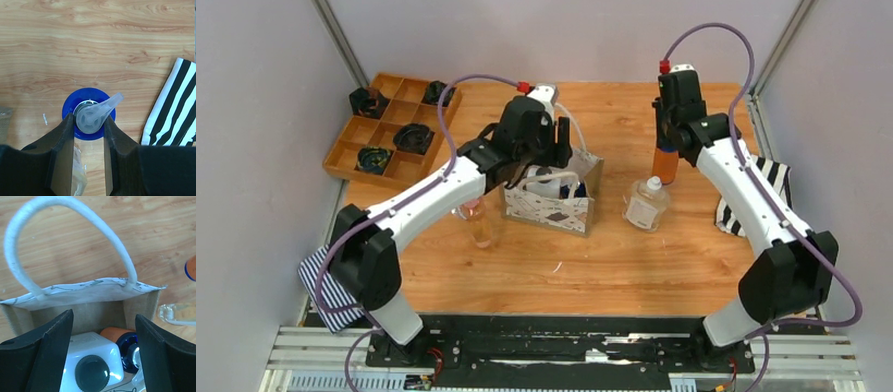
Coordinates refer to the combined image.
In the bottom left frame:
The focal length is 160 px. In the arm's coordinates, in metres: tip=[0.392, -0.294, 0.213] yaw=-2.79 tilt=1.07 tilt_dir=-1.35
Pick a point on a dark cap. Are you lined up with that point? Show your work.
Dark cap: pixel (90, 367)
Where the gripper would land, going straight down: (83, 320)
Gap right in the picture: about -0.008 m, ignoring height (the point only appears right of the landing spot because of the viewpoint)
Gap up in the picture: about -0.051 m
Picture right, in the arm's axes = (cos(yaw), sin(yaw)) = (cos(-2.79), sin(-2.79)) = (-0.939, -0.344)
Picture up, in the arm's axes = (-sin(yaw), cos(yaw)) = (0.344, -0.939)
Move = gap right * picture right + gap up * picture up = -0.008 * (-0.939, -0.344) + (-0.051) * (0.344, -0.939) = (-0.010, 0.051) m
Goal = tip + move = (0.392, -0.294) + (-0.010, 0.051) = (0.382, -0.243) m
Distance to move = sqrt((-0.010)^2 + 0.051^2) = 0.052 m
Lined up (within 0.02 m)? 0.052 >= 0.02, so no
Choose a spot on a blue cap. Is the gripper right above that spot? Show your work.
Blue cap: pixel (123, 339)
Where the gripper would land, going straight down: (83, 320)
Gap right in the picture: about 0.044 m
Gap up in the picture: about -0.027 m
Picture right, in the arm's axes = (cos(yaw), sin(yaw)) = (cos(-2.79), sin(-2.79)) = (-0.939, -0.344)
Picture up, in the arm's axes = (-sin(yaw), cos(yaw)) = (0.344, -0.939)
Move = gap right * picture right + gap up * picture up = 0.044 * (-0.939, -0.344) + (-0.027) * (0.344, -0.939) = (-0.051, 0.010) m
Goal = tip + move = (0.392, -0.294) + (-0.051, 0.010) = (0.341, -0.284) m
Distance to move = sqrt((-0.051)^2 + 0.010^2) = 0.052 m
Lined up (within 0.02 m)? 0.052 >= 0.02, so no
